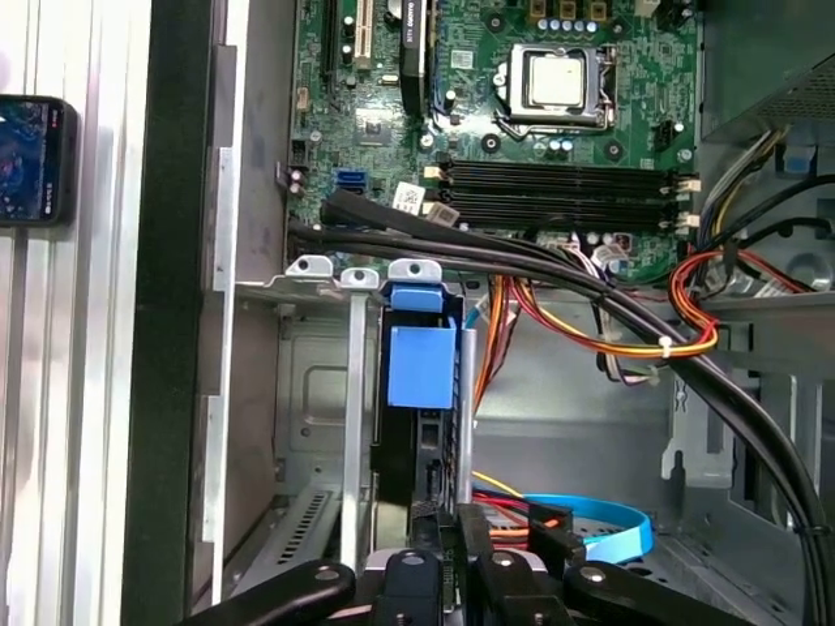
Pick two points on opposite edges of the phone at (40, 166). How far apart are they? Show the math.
Actual size ≈ 8.0 cm
Edge pixels: (40, 97), (40, 227)
Apparent size = 227 - 97 = 130 px
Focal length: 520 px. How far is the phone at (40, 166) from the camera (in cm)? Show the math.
Depth = focal length · actual size / apparent size = 520 · 8.0 / 130 = 32.0 cm
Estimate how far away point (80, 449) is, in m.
0.324
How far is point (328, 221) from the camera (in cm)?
28.3
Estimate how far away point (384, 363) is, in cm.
17.1
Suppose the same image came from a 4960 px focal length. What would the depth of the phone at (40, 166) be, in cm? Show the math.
Depth = focal length · actual size / apparent size = 4960 · 8.0 / 130 = 305.2 cm
